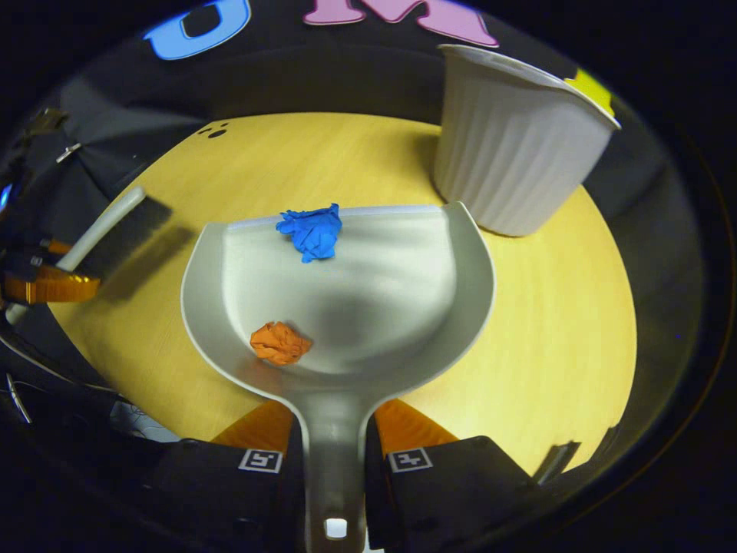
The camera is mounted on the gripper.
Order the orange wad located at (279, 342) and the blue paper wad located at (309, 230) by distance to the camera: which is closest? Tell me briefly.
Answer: Closer: the orange wad
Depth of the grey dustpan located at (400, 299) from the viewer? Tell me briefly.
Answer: Roughly 6.1 in.
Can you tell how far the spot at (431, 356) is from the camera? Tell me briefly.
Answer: Around 4.9 in.
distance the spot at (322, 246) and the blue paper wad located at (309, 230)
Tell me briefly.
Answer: Looks like 0.6 in.
